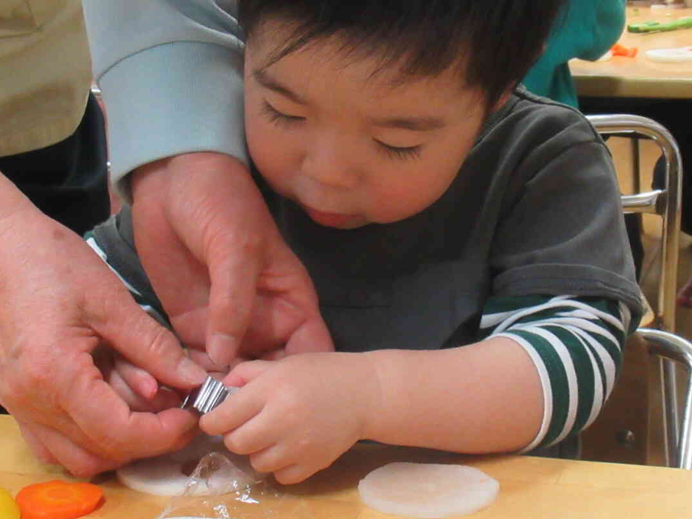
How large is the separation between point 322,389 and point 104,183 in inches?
25.2

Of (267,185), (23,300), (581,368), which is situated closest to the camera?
(23,300)

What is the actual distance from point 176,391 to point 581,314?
1.00ft

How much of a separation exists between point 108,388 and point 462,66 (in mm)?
322

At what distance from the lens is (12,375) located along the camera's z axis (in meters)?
0.71

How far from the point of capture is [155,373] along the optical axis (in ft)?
2.46

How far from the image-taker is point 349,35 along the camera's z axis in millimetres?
793

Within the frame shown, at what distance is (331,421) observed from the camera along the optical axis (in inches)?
28.5

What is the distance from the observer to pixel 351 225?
952mm

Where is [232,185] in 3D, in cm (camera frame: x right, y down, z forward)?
(-8, -5, 88)

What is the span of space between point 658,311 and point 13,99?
5.69ft

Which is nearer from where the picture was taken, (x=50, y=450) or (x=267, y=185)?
(x=50, y=450)

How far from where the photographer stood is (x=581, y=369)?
83 centimetres

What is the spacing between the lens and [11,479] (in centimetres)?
75

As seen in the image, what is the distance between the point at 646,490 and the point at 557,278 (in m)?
0.23

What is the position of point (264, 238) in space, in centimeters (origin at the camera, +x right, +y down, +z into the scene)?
(-6, -2, 87)

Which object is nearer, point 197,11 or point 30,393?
point 30,393

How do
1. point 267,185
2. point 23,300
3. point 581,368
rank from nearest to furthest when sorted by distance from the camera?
point 23,300, point 581,368, point 267,185

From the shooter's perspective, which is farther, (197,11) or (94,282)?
(197,11)

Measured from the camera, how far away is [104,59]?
3.11ft

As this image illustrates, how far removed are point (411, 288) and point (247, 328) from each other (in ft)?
0.61

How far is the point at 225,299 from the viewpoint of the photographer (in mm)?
811

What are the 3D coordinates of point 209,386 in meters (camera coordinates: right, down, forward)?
(-0.09, 0.08, 0.75)
